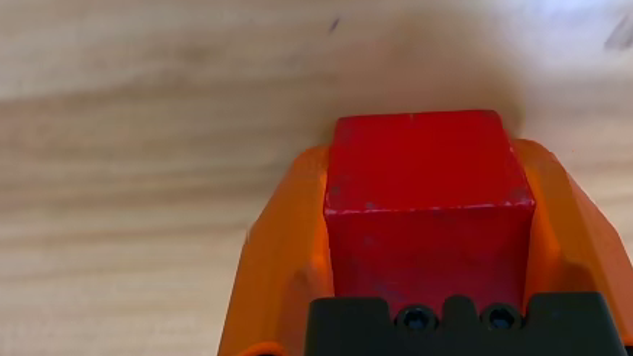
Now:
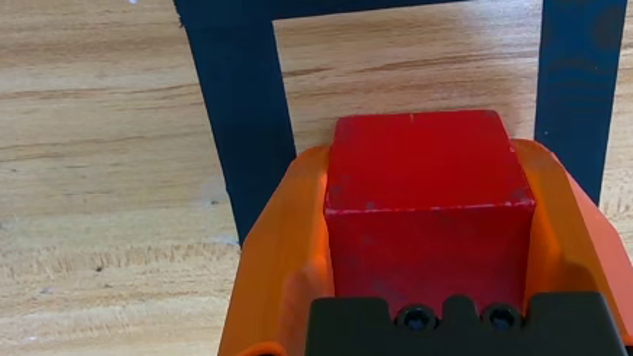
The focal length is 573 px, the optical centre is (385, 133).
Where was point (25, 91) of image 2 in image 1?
out of view
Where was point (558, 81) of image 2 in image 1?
moved
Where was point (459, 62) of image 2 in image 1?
moved
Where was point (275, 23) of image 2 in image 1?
out of view
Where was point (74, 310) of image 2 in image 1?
out of view
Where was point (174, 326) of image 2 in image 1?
out of view
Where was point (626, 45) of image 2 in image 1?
out of view
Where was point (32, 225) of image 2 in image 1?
out of view
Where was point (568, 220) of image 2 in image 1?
on the gripper
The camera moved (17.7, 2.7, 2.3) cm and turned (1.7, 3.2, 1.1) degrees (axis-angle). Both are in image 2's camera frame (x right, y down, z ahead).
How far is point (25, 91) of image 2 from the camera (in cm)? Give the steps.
Same point in image 1: out of view, so can't triangulate
Depth ≈ 13.6 cm
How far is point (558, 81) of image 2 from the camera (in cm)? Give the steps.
Same point in image 1: it moved, so can't triangulate
Depth ≈ 14.1 cm
